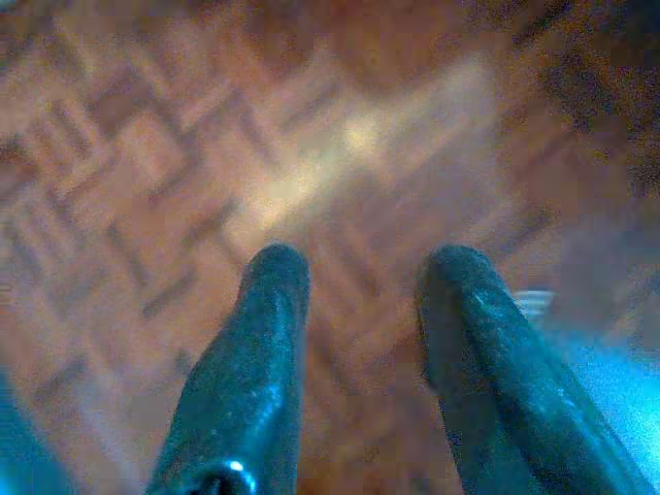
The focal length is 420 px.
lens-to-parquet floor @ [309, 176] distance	66.6 cm
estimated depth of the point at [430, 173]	65.3 cm
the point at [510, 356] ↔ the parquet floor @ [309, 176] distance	62.1 cm
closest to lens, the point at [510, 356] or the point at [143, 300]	the point at [510, 356]
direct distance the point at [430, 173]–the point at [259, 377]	63.3 cm
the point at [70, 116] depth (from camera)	70.0 cm
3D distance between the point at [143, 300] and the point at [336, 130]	41.5 cm
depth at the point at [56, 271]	68.6 cm
